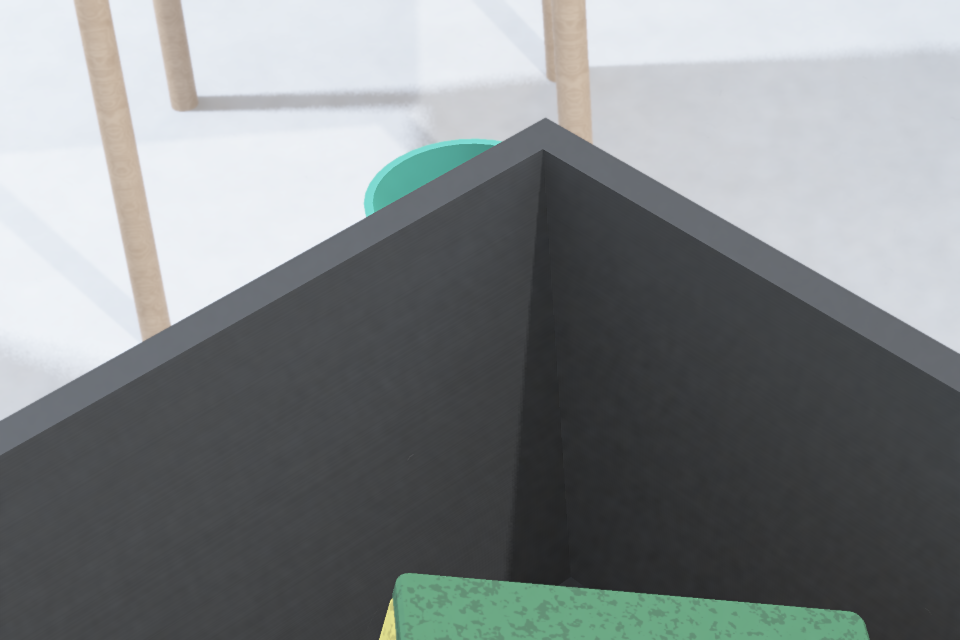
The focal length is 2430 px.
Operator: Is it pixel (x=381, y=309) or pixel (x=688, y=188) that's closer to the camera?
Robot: pixel (x=381, y=309)
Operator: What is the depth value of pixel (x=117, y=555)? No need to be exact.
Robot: around 0.63 metres
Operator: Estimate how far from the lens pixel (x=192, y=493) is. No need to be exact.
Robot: around 0.64 metres
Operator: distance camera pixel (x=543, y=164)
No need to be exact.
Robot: around 0.68 metres
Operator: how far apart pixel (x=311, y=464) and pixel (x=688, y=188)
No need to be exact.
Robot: around 1.64 metres
